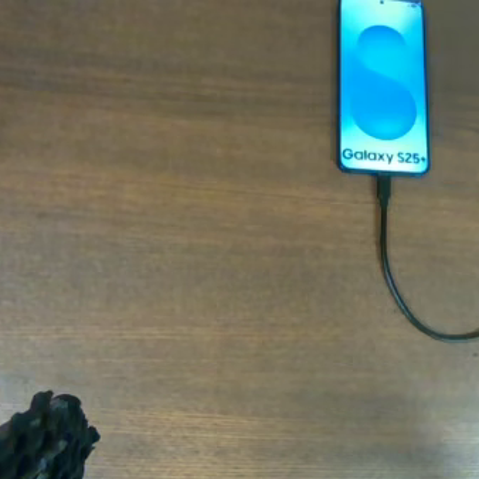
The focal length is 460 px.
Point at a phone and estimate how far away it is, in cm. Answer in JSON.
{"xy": [384, 141], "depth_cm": 37.0}
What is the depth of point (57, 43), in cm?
35.0
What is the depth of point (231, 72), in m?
0.368
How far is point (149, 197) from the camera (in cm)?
34.1
